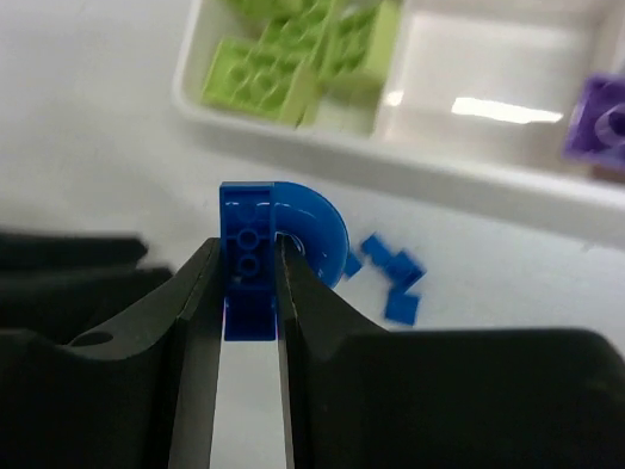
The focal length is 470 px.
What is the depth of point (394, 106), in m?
0.244
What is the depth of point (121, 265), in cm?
25.2
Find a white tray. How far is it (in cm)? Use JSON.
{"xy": [512, 16], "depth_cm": 22.6}
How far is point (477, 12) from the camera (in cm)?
23.1
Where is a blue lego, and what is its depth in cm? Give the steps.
Location: (401, 308)
Edge pixels: (386, 303), (416, 310)
Apparent size = sqrt((416 - 386)**2 + (310 - 303)**2) = 31 px
Physical size ~ 1.5 cm
Distance from the camera = focal length * physical size / apparent size = 470 * 1.5 / 31 = 22.7 cm
